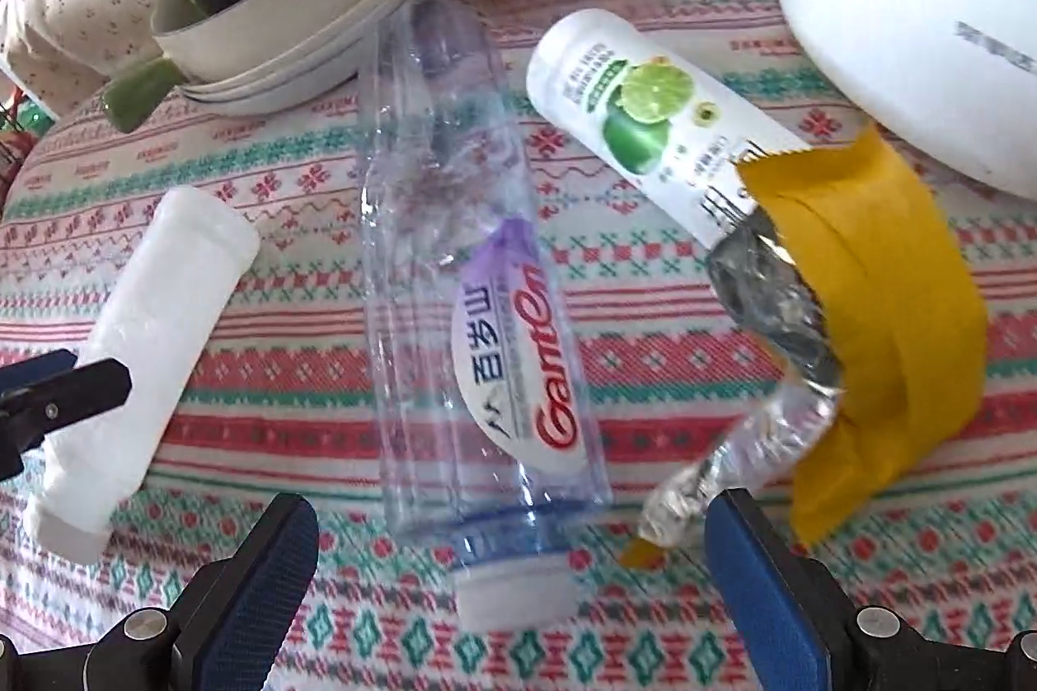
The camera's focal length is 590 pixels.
- estimated depth of the bottle at <492, 459>: 0.129 meters
- object width the bottle at <492, 459>: 0.051 meters
